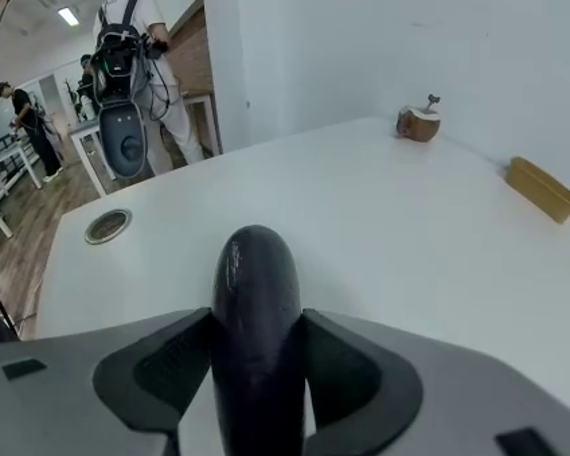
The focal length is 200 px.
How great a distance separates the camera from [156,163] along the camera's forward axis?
1.341 meters

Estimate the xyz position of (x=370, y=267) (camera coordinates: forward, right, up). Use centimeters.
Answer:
(18.8, 8.1, -3.7)

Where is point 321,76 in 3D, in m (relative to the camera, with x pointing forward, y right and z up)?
(0.678, 0.162, 0.595)

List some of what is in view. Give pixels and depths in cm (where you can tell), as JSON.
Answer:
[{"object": "eggplant", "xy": [258, 320], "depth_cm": 9.4}, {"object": "round grommet", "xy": [109, 225], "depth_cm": 21.1}, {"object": "tan block", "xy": [542, 191]}]

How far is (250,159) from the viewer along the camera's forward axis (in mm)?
344

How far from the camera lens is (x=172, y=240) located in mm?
204

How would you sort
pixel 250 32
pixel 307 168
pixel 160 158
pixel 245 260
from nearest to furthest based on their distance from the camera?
pixel 245 260 < pixel 307 168 < pixel 250 32 < pixel 160 158

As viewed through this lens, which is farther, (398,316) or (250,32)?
(250,32)

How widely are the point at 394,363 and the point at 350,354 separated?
20 millimetres

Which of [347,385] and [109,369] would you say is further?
[347,385]

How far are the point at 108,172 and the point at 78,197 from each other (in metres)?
0.560

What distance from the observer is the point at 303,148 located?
0.380 meters

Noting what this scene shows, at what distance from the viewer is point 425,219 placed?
9.32 inches

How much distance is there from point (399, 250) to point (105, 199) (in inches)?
16.53

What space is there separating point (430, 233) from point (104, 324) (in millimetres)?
349

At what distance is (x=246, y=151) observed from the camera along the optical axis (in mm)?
370

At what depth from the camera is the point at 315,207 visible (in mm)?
251

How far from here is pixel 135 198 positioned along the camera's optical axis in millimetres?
257
